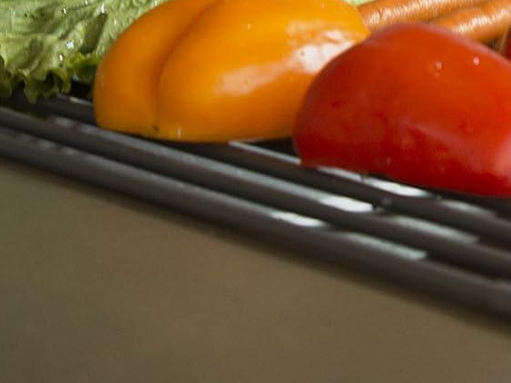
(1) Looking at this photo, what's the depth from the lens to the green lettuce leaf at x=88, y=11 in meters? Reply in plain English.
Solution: The distance from the camera to the green lettuce leaf at x=88, y=11 is 1.111 metres.
